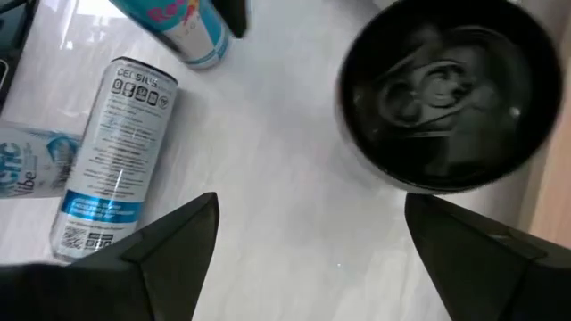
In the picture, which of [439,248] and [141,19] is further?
[141,19]

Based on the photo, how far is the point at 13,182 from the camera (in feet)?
0.644

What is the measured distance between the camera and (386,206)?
0.727 feet

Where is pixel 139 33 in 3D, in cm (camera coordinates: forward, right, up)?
(28.7, -14.4, 12.6)

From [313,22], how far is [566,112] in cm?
18.8

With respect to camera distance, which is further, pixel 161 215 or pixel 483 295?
pixel 161 215

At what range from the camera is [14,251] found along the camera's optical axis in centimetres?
27.9

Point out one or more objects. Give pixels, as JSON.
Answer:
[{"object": "black-lidded can", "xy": [451, 98]}]

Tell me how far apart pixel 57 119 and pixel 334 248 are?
298 millimetres

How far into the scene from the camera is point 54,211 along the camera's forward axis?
277 mm

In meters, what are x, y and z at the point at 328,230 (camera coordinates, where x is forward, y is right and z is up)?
(0.227, 0.035, -0.056)

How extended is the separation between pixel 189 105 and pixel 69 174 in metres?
0.111

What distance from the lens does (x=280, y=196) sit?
0.238m

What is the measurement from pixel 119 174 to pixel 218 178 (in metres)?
0.075

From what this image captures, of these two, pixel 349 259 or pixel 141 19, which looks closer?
pixel 141 19

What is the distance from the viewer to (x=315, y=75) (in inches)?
9.70

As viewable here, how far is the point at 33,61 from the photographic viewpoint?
0.308m

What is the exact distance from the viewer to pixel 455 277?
8.1cm
